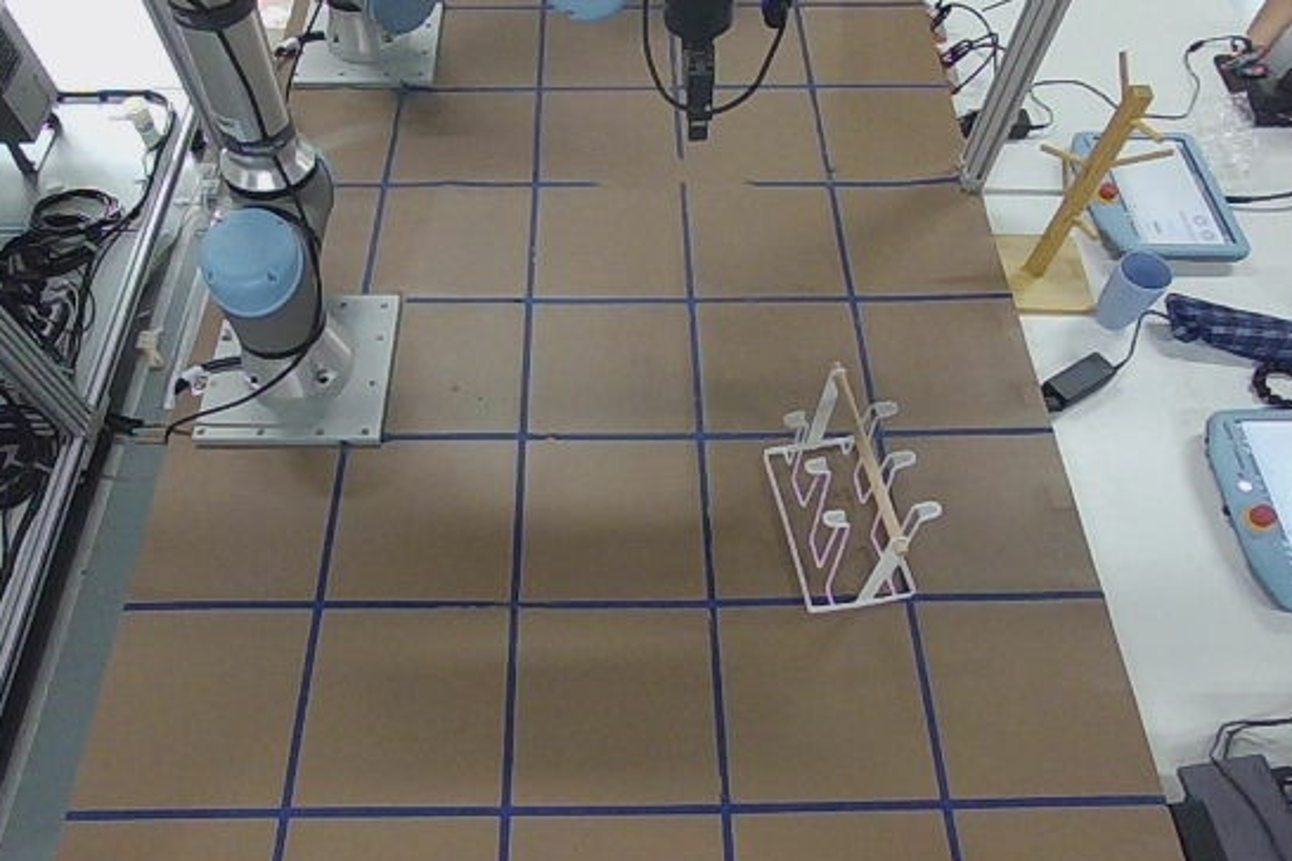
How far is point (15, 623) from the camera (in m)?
1.750
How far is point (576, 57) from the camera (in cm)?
157.8
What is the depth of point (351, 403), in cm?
119.6
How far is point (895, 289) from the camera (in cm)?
130.2
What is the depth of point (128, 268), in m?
2.201
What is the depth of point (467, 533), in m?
1.113
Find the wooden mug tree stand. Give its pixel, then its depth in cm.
(1049, 268), 139.2 cm
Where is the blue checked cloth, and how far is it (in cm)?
(1238, 332), 130.8 cm
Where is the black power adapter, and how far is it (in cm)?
(1075, 382), 128.7 cm
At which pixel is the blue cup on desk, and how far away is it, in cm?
(1139, 277), 130.9 cm
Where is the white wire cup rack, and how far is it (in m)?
(834, 476), 1.146 m
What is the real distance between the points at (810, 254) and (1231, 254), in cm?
70.2
